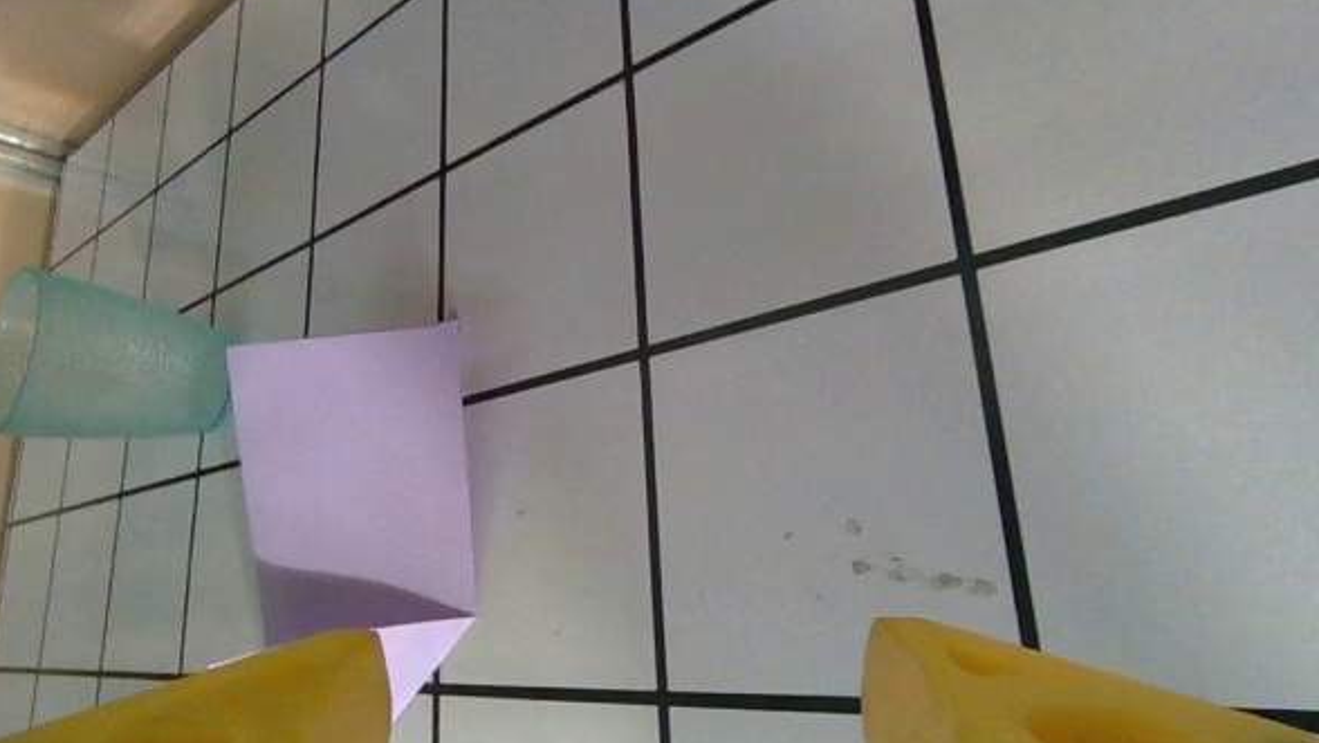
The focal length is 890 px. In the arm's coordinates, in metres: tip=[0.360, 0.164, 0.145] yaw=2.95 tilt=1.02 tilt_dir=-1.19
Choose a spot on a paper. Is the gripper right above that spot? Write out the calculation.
Paper: pixel (348, 423)
Spot straight below the gripper: (1032, 656)
Offset right in the image ~ -0.209 m
Offset up in the image ~ 0.081 m
Image right, in the arm's axes = (cos(yaw), sin(yaw)) = (cos(2.95), sin(2.95)) = (-0.982, 0.190)
Image up, in the arm's axes = (-sin(yaw), cos(yaw)) = (-0.190, -0.982)
Move = offset right * image right + offset up * image up = -0.209 * (-0.982, 0.190) + 0.081 * (-0.190, -0.982) = (0.190, -0.119) m
New position = tip + move = (0.360, 0.164) + (0.190, -0.119) = (0.550, 0.045) m
Distance to move = sqrt(0.190**2 + (-0.119)**2) = 0.224 m
Lined up (within 0.02 m)? 0.224 >= 0.02, so no
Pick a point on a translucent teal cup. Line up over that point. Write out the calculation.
Translucent teal cup: pixel (86, 362)
Spot straight below the gripper: (1032, 656)
Offset right in the image ~ -0.347 m
Offset up in the image ~ 0.124 m
Image right, in the arm's axes = (cos(yaw), sin(yaw)) = (cos(2.95), sin(2.95)) = (-0.982, 0.190)
Image up, in the arm's axes = (-sin(yaw), cos(yaw)) = (-0.190, -0.982)
Move = offset right * image right + offset up * image up = -0.347 * (-0.982, 0.190) + 0.124 * (-0.190, -0.982) = (0.317, -0.188) m
New position = tip + move = (0.360, 0.164) + (0.317, -0.188) = (0.677, -0.024) m
Distance to move = sqrt(0.317**2 + (-0.188)**2) = 0.369 m
Already lined up (within 0.02 m)? 0.369 >= 0.02, so no
